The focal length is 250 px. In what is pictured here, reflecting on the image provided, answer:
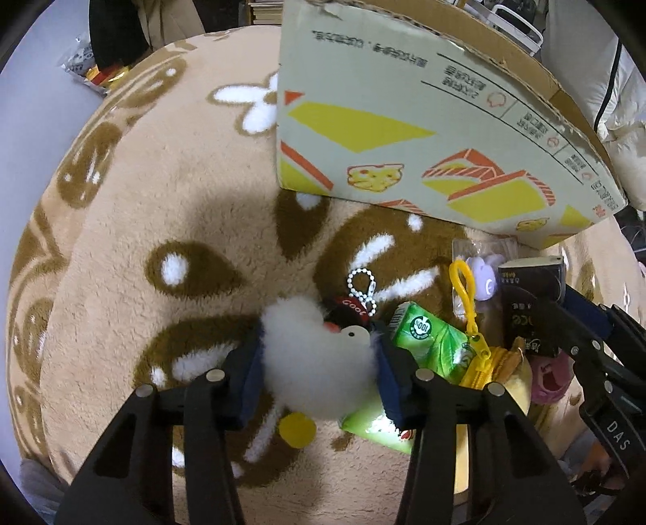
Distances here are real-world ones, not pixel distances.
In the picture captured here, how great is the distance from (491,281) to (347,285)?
0.098 meters

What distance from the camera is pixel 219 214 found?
13.6cm

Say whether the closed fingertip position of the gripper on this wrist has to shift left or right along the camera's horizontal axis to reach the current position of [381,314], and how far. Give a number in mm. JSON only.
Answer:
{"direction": "right", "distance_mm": 36}

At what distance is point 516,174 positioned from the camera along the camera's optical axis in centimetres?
9.1

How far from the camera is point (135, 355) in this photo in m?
0.110

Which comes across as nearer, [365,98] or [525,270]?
[365,98]

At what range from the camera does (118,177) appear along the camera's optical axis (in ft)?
0.460

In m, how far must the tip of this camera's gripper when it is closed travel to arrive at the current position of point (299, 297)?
0.020

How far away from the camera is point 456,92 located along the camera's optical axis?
0.061 m

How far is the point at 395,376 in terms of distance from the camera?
7.5 centimetres

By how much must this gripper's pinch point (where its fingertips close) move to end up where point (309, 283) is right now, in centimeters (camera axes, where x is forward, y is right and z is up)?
(0.5, -0.5, 2.4)

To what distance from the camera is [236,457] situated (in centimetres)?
10.8

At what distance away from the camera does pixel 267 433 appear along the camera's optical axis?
4.52 inches

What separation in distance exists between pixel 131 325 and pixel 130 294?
0.062 ft

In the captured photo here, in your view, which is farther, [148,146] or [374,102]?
[148,146]

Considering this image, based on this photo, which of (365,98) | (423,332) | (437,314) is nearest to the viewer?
(365,98)

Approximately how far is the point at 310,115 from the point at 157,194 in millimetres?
117

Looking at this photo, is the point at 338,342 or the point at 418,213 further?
the point at 418,213

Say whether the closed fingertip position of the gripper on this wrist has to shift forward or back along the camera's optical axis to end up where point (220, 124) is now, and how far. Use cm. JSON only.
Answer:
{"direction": "forward", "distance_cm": 2.4}

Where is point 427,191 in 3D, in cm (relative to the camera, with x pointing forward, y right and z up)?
(12.4, 5.9, 4.0)

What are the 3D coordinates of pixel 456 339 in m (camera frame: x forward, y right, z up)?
(0.111, 0.071, -0.039)

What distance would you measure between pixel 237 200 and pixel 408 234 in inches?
4.26

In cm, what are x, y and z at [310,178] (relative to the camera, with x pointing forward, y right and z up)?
(12.7, -0.5, 4.5)

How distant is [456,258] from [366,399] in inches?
4.35

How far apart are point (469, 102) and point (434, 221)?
101 millimetres

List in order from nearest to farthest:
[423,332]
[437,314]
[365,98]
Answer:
[365,98], [423,332], [437,314]

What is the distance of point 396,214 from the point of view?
6.04 inches
